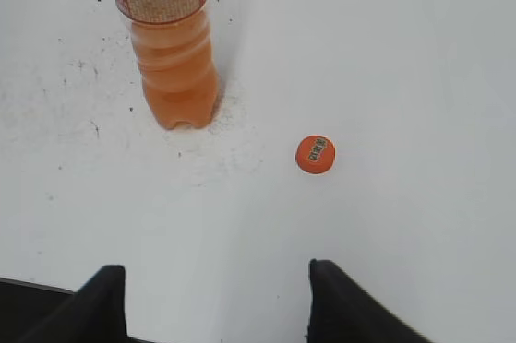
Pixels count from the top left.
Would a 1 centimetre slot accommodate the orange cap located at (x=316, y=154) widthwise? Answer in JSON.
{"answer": false}
